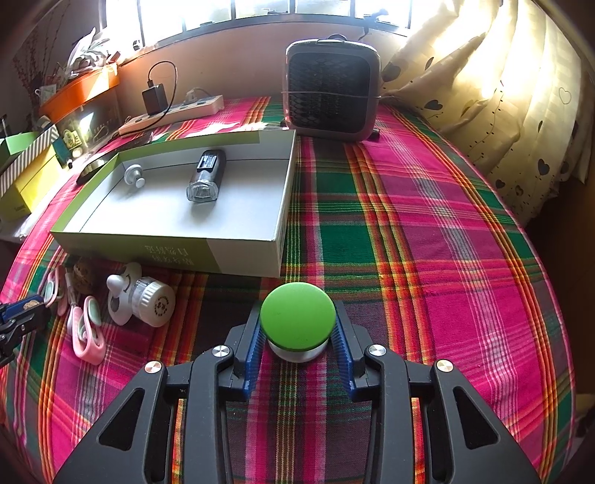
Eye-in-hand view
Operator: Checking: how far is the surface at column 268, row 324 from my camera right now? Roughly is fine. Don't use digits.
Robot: Nine centimetres
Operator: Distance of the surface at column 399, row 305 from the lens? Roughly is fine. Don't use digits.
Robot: Thirteen centimetres
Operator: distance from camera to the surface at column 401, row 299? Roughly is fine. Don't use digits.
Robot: Thirteen centimetres
